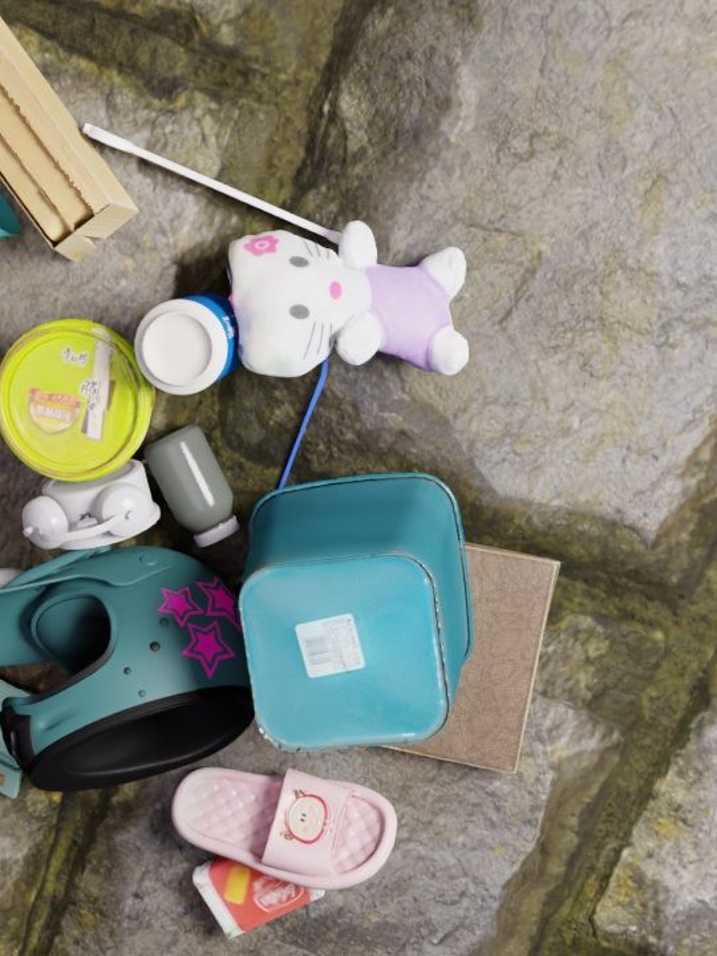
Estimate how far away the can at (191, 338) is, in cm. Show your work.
Edges: (133, 344), (236, 344)
Real size across the view ≈ 9.0 cm
Apparent size = 236 − 133 = 103 px
Focal length ≈ 1220 px
Distance from the camera = focal length × real size ÷ apparent size = 1220 × 9.0 ÷ 103 = 106.6 cm
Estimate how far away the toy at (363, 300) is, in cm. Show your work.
Edges: (229, 282), (465, 278)
Real size across the view ≈ 20.3 cm
Apparent size = √((465 − 229)² + (282 − 278)²) = 236 px
Distance from the camera = focal length × real size ÷ apparent size = 1220 × 20.3 ÷ 236 = 104.9 cm
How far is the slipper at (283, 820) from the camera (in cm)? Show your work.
Edges: (172, 797), (392, 850)
Real size across the view ≈ 21.8 cm
Apparent size = √((392 − 172)² + (850 − 797)²) = 226 px
Distance from the camera = focal length × real size ÷ apparent size = 1220 × 21.8 ÷ 226 = 117.7 cm
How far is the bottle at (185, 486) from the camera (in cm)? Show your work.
Edges: (167, 434), (220, 540)
Real size across the view ≈ 11.2 cm
Apparent size = √((220 − 167)² + (540 − 434)²) = 119 px
Distance from the camera = focal length × real size ÷ apparent size = 1220 × 11.2 ÷ 119 = 114.8 cm
